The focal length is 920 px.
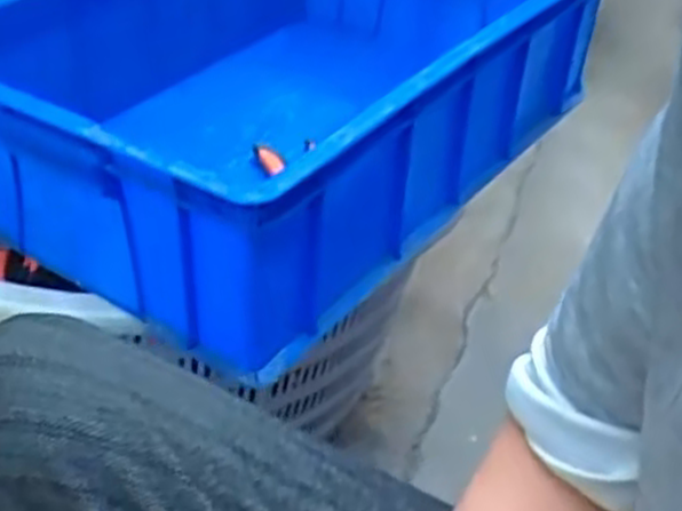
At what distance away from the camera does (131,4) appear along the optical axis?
76.8cm

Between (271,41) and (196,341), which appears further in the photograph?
(271,41)

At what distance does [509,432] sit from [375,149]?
0.713ft

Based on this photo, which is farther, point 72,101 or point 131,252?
point 72,101

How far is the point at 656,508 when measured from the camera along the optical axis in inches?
11.69

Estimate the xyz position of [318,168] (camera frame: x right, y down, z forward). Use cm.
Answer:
(-1.3, -4.8, 50.9)

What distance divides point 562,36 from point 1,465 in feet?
1.963

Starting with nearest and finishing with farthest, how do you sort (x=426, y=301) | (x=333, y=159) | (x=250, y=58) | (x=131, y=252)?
(x=333, y=159)
(x=131, y=252)
(x=250, y=58)
(x=426, y=301)

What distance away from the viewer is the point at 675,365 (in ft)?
0.929

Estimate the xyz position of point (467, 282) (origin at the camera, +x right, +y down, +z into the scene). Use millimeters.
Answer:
(162, 35, 1210)

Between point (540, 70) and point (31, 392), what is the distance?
0.533 m

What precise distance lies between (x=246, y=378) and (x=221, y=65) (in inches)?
16.85

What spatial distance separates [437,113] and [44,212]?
0.275 meters

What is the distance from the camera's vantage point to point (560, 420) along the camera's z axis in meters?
0.372

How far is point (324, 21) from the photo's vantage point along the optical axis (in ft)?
3.126

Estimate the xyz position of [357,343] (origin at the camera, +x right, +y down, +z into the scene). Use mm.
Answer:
(14, 80, 842)

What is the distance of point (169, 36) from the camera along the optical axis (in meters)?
0.833

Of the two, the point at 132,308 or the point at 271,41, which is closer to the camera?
the point at 132,308

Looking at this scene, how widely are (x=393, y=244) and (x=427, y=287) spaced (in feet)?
1.688

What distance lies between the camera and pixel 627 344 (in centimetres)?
32.8

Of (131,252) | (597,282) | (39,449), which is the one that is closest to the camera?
(597,282)

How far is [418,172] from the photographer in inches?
25.19

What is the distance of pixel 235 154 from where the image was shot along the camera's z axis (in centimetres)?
78.7
